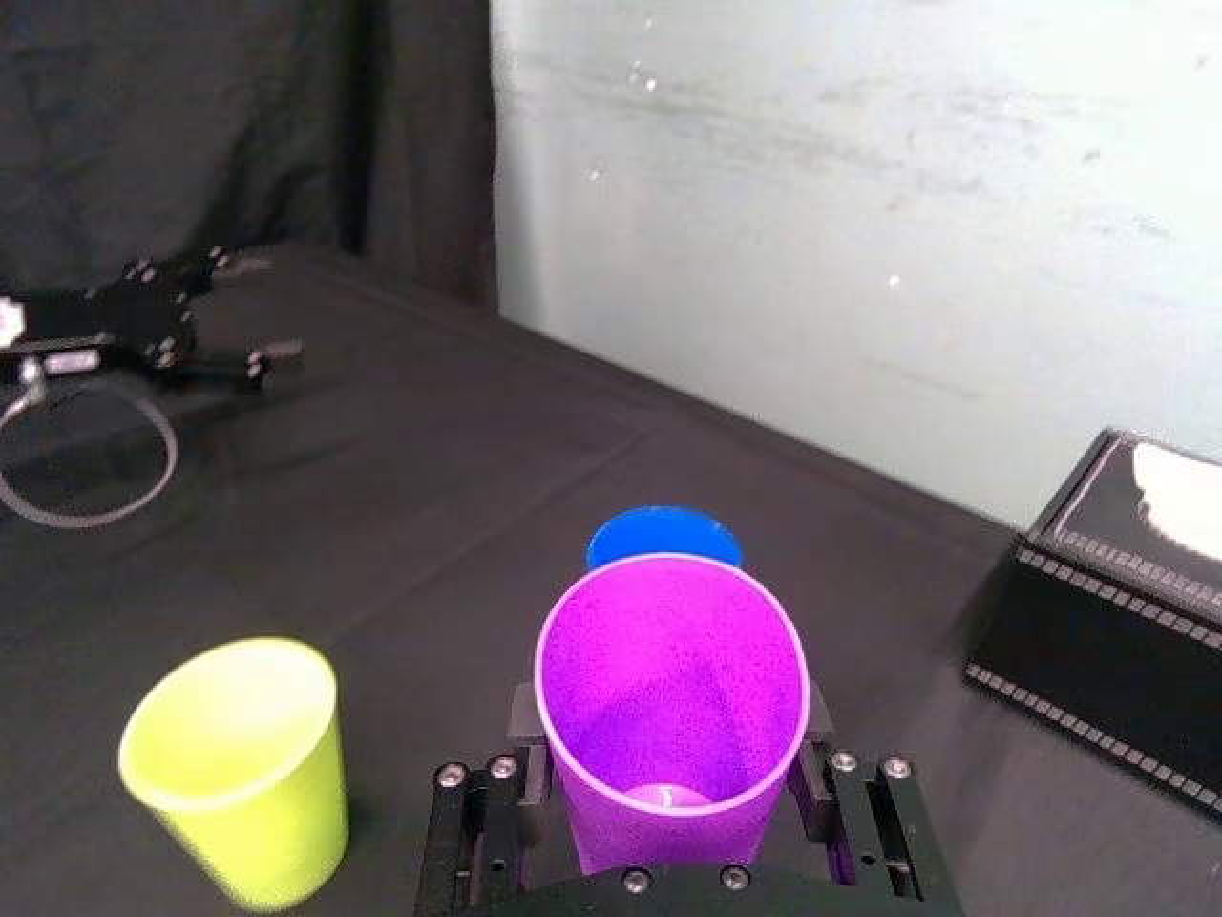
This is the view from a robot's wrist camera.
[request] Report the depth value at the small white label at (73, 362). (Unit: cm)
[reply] That's 38.3 cm.
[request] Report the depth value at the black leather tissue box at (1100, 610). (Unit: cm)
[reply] That's 30.5 cm.
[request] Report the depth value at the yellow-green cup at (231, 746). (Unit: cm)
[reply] That's 27.0 cm.
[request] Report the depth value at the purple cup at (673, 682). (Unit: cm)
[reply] That's 18.8 cm.
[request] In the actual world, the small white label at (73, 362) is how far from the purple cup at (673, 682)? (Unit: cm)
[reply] Looks like 36.9 cm.
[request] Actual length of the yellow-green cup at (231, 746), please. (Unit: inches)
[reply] My estimate is 3.6 in.
